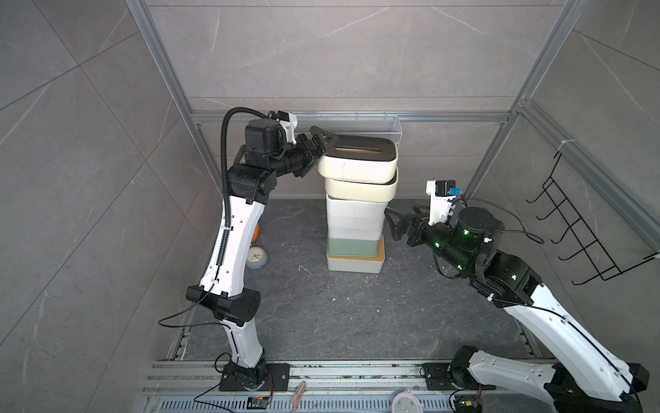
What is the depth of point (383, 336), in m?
0.83
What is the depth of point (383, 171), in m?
0.62
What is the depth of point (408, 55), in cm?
78.8
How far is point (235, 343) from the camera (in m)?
0.57
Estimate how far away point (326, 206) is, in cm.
74.3
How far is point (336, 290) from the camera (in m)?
0.93
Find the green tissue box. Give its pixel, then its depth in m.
(336, 246), 0.902 m
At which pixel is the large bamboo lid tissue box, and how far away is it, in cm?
(360, 264), 96.2 cm
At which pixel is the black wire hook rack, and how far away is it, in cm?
(606, 269), 59.9 cm
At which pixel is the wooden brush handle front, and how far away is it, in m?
(302, 386), 0.727 m
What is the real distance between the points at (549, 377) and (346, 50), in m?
0.96
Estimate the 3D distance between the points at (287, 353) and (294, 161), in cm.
60.8
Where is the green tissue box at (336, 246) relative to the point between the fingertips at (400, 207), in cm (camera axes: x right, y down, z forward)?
-15.6, 12.7, 29.7
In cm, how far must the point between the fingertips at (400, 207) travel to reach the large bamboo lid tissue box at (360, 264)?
41.5
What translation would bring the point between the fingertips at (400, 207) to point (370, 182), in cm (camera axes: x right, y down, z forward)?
-6.8, -6.5, 3.5
